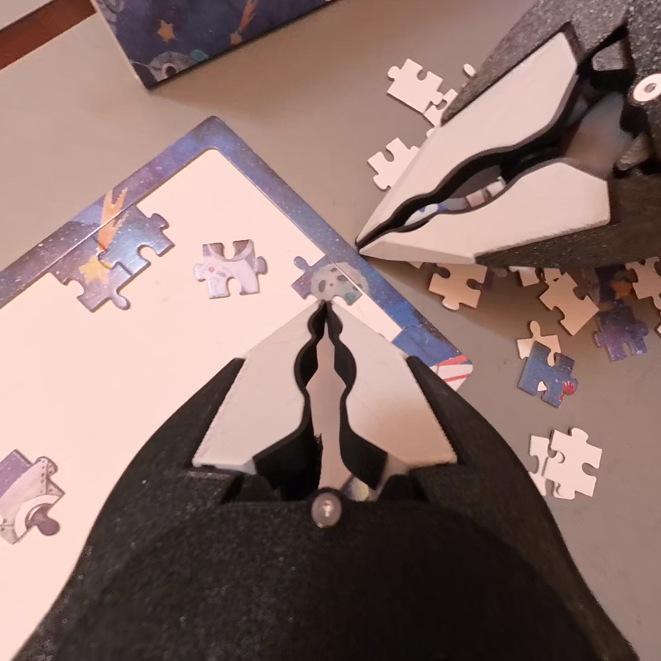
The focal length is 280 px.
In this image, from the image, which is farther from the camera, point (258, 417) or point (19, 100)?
point (19, 100)

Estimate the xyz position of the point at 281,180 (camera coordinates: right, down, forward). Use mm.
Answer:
(-29, -89, 165)

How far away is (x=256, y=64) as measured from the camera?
0.570 feet

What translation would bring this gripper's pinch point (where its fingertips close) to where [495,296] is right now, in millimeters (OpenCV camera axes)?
(101, -6, 17)

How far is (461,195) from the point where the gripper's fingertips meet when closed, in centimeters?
10.0

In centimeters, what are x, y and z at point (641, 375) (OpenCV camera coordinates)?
(19.5, 2.8, 17.4)

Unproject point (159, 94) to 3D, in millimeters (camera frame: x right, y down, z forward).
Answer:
(-101, -139, 164)

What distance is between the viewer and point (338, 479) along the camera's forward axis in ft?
0.48

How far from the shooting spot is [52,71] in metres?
0.16

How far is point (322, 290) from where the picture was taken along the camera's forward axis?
158 mm

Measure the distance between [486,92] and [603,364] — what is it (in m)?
0.17

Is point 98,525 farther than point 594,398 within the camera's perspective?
No

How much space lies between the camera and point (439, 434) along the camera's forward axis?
69 mm

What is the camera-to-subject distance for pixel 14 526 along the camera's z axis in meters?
0.13

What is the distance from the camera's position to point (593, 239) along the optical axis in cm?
9.2

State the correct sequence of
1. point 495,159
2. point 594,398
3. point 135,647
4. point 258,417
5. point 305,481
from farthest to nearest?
point 594,398 → point 305,481 → point 495,159 → point 258,417 → point 135,647

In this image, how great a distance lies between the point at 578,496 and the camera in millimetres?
159

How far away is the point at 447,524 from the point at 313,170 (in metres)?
0.18

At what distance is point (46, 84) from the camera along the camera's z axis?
15.7 cm

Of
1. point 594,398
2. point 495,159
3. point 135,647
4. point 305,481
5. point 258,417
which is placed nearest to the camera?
point 135,647

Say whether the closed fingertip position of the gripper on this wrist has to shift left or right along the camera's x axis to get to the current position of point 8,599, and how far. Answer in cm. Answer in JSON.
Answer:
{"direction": "left", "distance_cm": 14.3}

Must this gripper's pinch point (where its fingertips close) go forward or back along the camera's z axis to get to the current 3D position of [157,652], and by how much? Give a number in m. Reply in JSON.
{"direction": "back", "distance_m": 0.116}

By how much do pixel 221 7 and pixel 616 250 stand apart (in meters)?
0.23

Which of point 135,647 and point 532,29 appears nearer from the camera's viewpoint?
point 135,647

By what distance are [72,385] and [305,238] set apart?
0.14 meters

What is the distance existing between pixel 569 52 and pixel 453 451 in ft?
0.41

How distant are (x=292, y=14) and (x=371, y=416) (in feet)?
0.82
